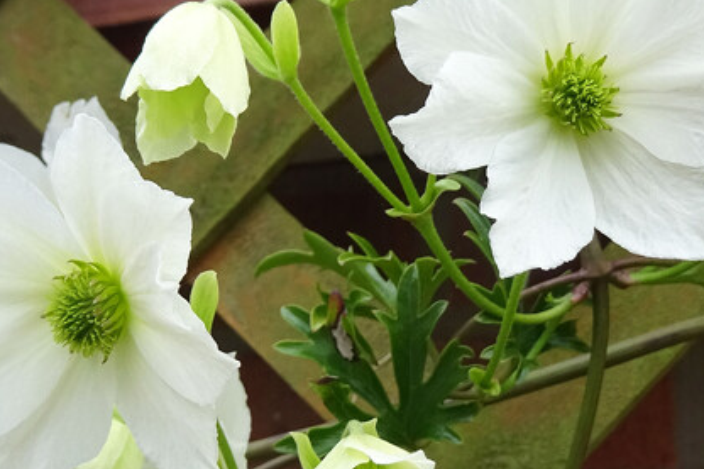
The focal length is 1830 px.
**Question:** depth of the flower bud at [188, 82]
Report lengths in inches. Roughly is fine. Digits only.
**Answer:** 14

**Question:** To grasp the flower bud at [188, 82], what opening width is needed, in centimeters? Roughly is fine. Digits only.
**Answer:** 2

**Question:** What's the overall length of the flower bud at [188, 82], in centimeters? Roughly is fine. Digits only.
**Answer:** 3

